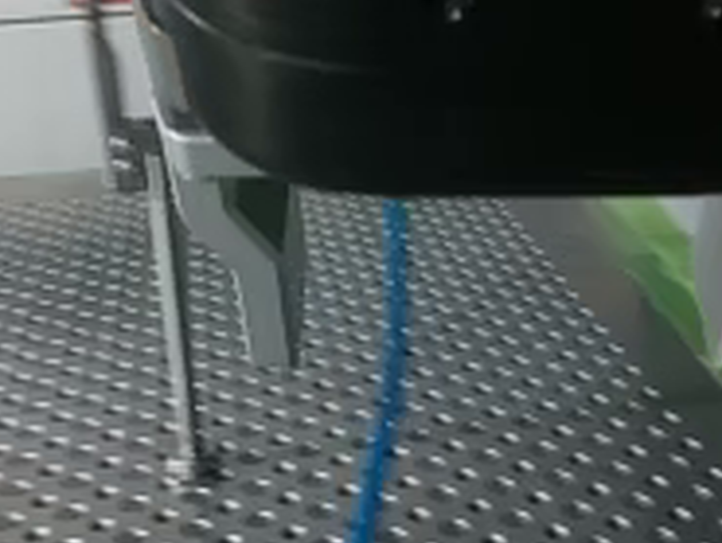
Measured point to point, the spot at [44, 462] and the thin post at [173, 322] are 8 cm apart.
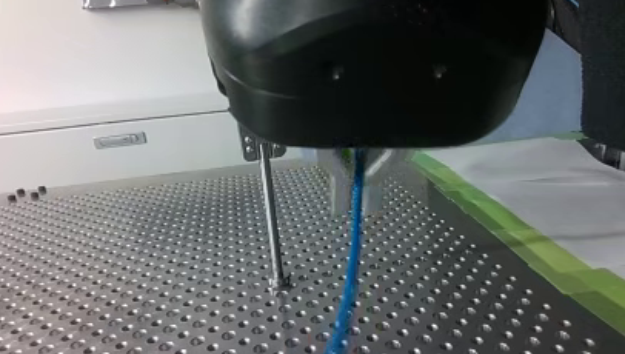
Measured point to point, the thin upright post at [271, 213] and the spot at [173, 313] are 10 cm apart.
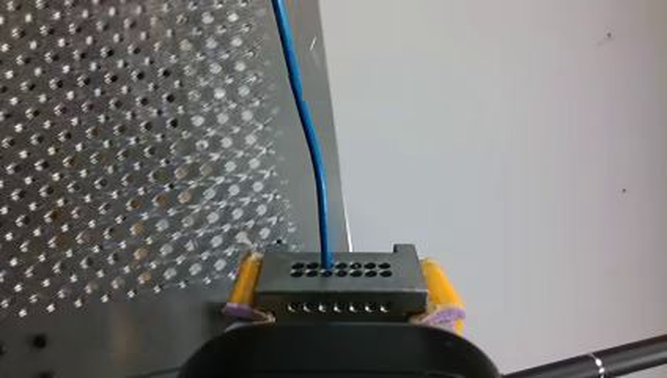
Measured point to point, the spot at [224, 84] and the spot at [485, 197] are 80 cm apart.
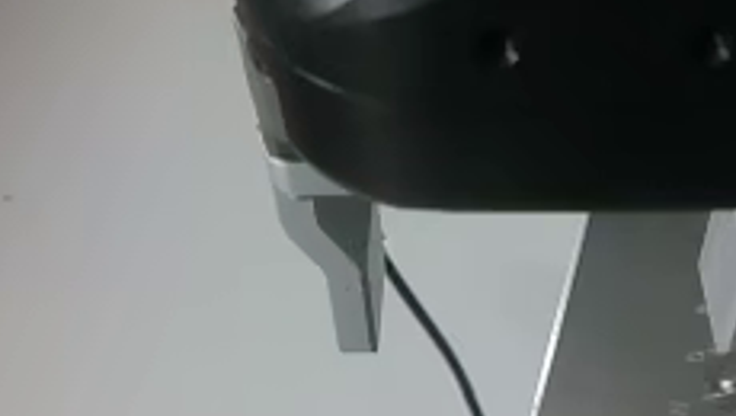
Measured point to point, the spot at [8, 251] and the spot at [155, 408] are 34 cm apart.
